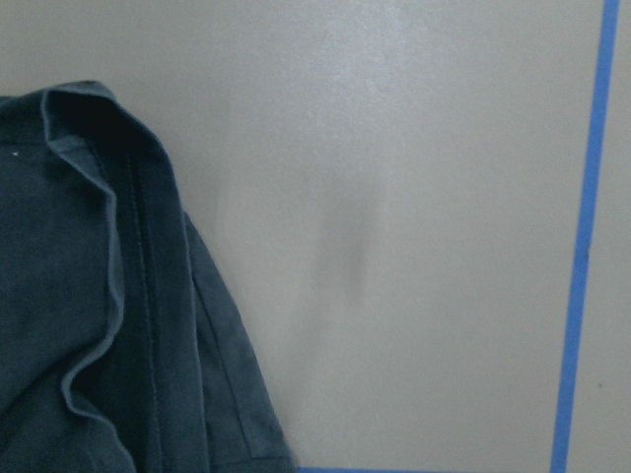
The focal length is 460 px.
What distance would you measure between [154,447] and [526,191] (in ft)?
0.75

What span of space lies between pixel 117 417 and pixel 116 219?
90 millimetres

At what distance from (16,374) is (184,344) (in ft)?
0.24

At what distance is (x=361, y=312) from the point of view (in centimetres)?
23.6

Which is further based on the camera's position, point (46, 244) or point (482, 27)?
point (482, 27)

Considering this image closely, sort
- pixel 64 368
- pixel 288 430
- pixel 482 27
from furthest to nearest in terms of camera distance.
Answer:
pixel 482 27
pixel 288 430
pixel 64 368

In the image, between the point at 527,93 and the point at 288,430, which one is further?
the point at 527,93

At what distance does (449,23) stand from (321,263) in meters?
0.15

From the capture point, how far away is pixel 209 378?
214 mm

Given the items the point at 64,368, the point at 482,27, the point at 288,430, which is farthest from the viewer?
the point at 482,27

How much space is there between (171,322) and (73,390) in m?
0.05

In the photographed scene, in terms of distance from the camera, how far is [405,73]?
24.2cm

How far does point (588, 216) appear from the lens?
10.18 inches

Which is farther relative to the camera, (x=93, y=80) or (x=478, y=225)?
(x=478, y=225)

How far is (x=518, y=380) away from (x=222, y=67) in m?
0.23

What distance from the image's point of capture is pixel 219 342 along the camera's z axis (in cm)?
21.6

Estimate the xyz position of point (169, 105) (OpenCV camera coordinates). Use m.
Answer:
(-0.071, -0.062, 0.220)

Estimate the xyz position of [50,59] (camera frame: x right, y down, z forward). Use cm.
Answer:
(-12.5, -8.3, 21.4)

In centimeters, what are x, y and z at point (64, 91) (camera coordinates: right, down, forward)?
(-10.5, -6.0, 18.9)

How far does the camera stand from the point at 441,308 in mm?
244

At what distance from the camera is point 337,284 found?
0.23 m

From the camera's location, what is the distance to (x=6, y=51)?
211 mm

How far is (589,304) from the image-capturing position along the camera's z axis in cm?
25.7
